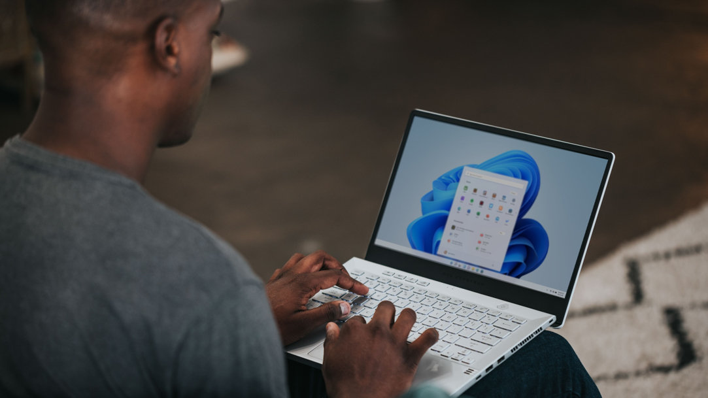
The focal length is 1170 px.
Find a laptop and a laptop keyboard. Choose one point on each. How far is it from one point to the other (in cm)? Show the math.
Laptop: pixel (475, 243), depth ≈ 156.5 cm
Laptop keyboard: pixel (431, 312), depth ≈ 149.5 cm
Difference across the image ≈ 10.7 cm
Depth difference = 156.5 - 149.5 = 7.0 cm
Total distance = √(difference across the image² + depth difference²) = √(10.7² + 7.0²) = 12.8 cm
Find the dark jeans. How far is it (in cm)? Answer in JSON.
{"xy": [505, 380], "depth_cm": 146.4}
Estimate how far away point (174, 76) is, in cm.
116.2
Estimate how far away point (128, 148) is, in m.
1.158
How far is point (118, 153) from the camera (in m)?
1.152
